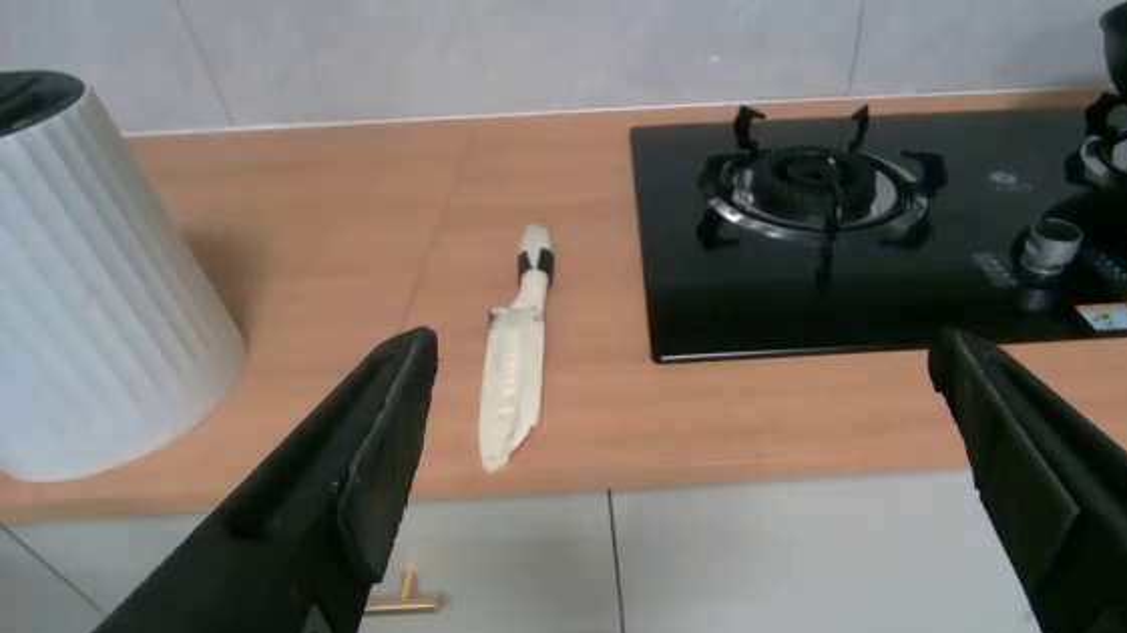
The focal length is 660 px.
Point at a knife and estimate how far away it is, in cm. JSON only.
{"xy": [515, 362], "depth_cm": 41.1}
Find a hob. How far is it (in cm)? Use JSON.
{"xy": [905, 222], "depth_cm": 54.2}
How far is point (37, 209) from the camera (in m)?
0.303
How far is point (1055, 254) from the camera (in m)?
0.480
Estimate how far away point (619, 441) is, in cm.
38.2
